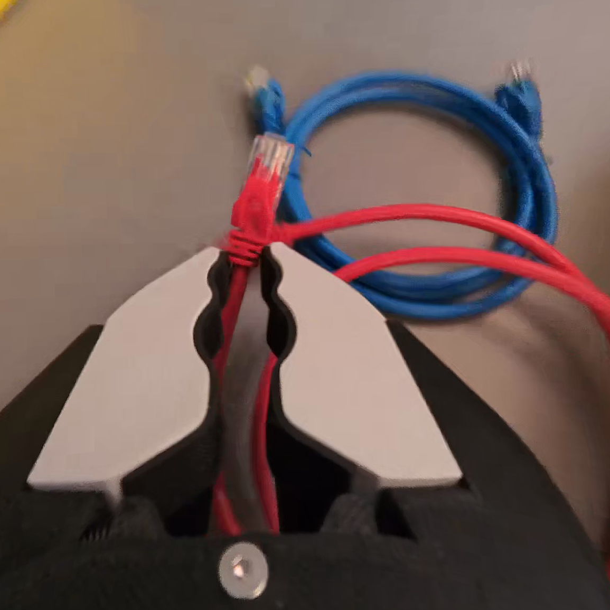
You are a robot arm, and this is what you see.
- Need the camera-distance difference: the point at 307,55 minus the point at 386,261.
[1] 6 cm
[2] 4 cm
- [1] 6 cm
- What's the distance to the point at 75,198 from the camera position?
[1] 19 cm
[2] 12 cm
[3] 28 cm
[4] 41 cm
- [1] 19 cm
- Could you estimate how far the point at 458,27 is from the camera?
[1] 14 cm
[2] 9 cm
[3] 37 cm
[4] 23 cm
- [4] 23 cm
